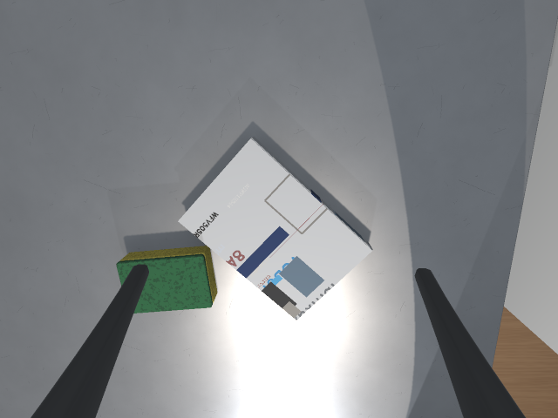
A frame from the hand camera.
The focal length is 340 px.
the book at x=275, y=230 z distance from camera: 35.6 cm
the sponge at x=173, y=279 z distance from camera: 36.4 cm
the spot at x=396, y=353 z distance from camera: 41.4 cm
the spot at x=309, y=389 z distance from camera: 43.3 cm
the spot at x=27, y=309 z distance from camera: 41.7 cm
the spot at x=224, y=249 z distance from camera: 36.3 cm
